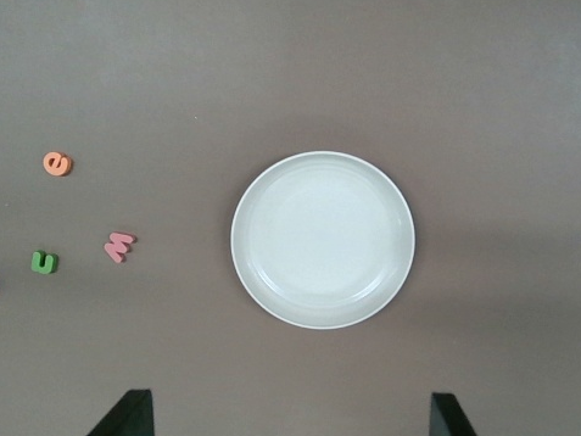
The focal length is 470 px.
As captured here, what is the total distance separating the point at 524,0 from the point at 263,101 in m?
0.29

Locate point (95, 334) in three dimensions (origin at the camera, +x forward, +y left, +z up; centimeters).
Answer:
(57.8, 23.3, -14.0)

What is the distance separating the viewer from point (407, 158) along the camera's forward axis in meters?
0.51

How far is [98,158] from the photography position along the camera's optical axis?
0.53 m

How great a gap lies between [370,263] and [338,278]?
4.1 cm

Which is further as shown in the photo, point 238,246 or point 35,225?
point 35,225

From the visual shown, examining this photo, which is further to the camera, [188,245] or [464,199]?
[188,245]

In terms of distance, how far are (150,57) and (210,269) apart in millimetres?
237

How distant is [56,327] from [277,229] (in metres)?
0.29

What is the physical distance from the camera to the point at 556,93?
48.0 centimetres

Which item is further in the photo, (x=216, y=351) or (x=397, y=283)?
(x=216, y=351)

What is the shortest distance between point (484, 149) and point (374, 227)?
14.6cm

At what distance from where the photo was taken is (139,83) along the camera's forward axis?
1.687 feet

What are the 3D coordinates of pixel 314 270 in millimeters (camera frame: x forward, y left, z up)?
(536, -28, -61)

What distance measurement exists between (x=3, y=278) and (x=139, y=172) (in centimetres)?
21.2

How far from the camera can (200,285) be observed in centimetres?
55.5

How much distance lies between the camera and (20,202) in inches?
21.72

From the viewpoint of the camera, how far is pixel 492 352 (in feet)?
1.78

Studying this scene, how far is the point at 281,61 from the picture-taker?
0.50m

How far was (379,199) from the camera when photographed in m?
0.51

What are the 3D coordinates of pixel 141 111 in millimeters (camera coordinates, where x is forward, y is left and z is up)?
(520, 158, 114)
